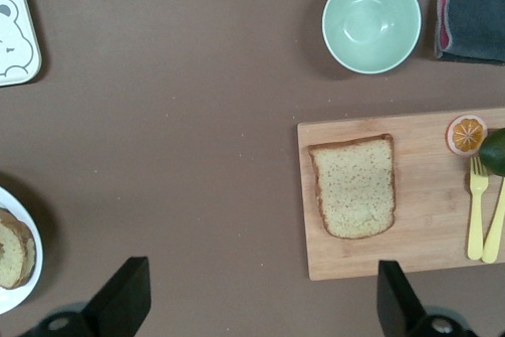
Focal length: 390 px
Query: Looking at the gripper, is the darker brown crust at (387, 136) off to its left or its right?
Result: Right, no doubt.
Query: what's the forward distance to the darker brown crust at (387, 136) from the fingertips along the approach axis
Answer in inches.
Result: Looks like 14.5 in.
